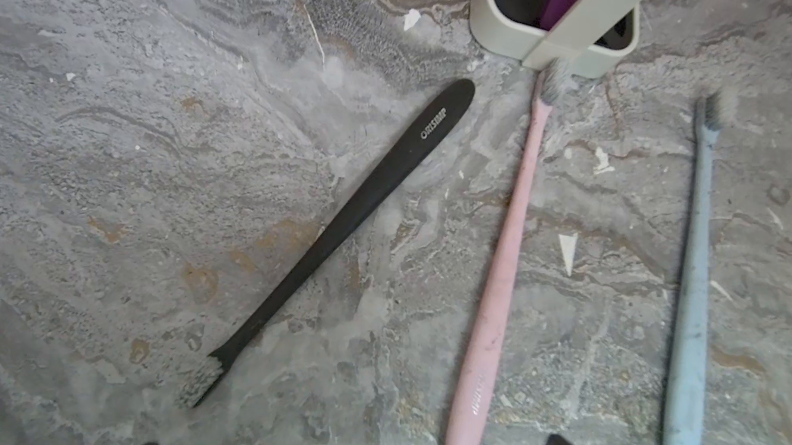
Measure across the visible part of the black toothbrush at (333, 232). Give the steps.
True size ≈ 16.2 cm
Opposite edges: (217, 359), (471, 82)
Apparent size = √((471 - 217)² + (359 - 82)²) = 376 px
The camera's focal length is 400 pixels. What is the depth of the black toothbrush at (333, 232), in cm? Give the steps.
Depth = focal length × true size / apparent size = 400 × 16.2 / 376 = 17.2 cm
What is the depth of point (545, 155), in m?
0.199
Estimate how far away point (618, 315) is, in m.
0.189
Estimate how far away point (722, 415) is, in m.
0.188
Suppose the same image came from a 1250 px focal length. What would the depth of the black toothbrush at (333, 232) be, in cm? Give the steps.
Depth = focal length × true size / apparent size = 1250 × 16.2 / 376 = 53.9 cm
